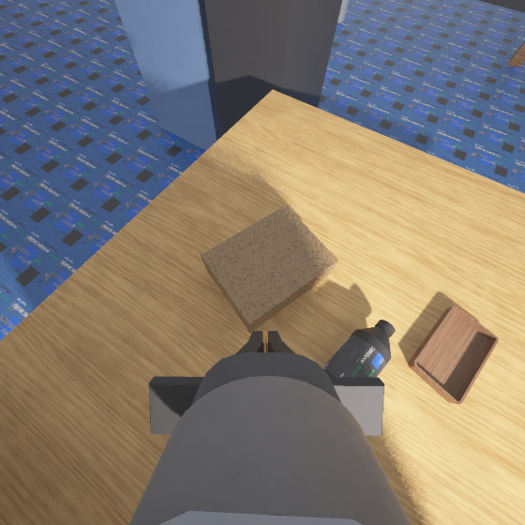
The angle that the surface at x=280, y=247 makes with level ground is 0°.
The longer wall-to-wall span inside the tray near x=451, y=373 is 14.5 cm.
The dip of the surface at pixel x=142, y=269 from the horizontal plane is 0°.
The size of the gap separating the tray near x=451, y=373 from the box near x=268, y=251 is 20.4 cm.
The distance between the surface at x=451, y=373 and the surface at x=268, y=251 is 38.3 cm.
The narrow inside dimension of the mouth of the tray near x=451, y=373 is 8.0 cm.
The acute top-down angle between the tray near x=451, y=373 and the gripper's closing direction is 44°.
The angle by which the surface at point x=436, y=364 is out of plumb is 90°.
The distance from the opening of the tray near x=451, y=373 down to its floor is 1.6 cm.
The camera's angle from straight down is 26°.
